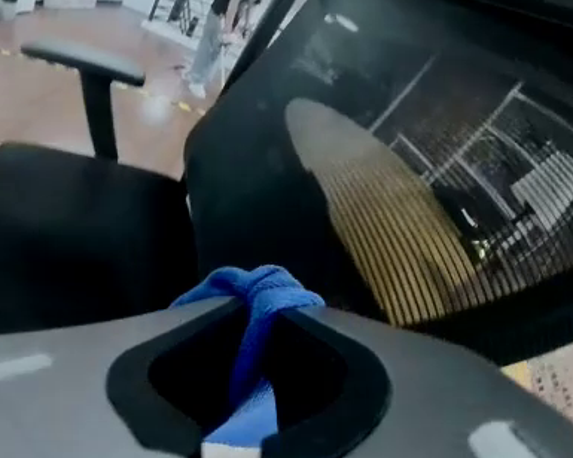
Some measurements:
is point x=415, y=79 nearer to camera compared to point x=456, y=226
Answer in JSON.
Answer: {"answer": false}
Can you tell how far point x=158, y=140 is from the camera (mm)? A rough figure will do. Answer in JSON.
Answer: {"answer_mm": 1173}
What distance separates point x=128, y=91 from the camera (mm)? A rough figure will do. Answer in JSON.
Answer: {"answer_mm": 1224}
Tell me how far into the scene point x=407, y=207 sits, measured from the camera. [mm] A rough figure will do. Answer in JSON.
Answer: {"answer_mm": 175}
Quick one: depth of point x=398, y=130 (mm)? A rough figure will do. Answer in JSON.
Answer: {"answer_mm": 186}
What's the distance from my viewpoint to point x=402, y=277 (mm)? A rough figure will do. Answer in JSON.
Answer: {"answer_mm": 167}
How distant is point x=398, y=130 from point x=415, y=79 (mm)? A rough figure will do. Answer in JSON.
Answer: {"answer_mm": 57}
